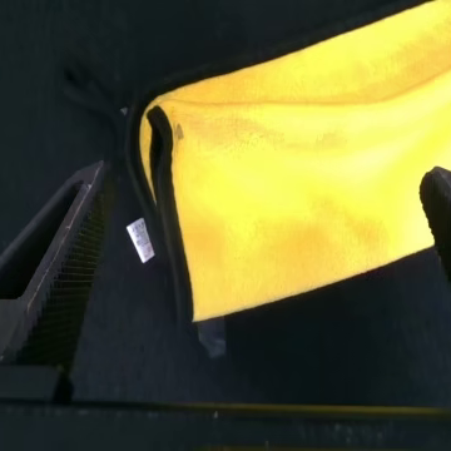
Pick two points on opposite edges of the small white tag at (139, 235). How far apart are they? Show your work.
Physical size ≈ 2.3 cm
Edge pixels: (134, 222), (149, 258)
Size in pixels = sqrt((149 - 134)^2 + (258 - 222)^2) = 39 px
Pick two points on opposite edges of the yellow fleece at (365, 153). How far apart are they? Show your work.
Physical size ≈ 14.1 cm
Edge pixels: (326, 40), (401, 256)
Size in pixels = sqrt((401 - 326)^2 + (256 - 40)^2) = 229 px
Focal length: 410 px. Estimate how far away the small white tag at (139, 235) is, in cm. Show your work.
Depth = focal length * physical size / size in pixels = 410 * 2.3 / 39 = 24.2 cm
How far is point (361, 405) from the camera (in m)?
0.26
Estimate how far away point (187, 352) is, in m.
0.24
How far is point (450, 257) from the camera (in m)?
0.11
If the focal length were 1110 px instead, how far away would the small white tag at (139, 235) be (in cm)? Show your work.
Depth = focal length * physical size / size in pixels = 1110 * 2.3 / 39 = 65.5 cm
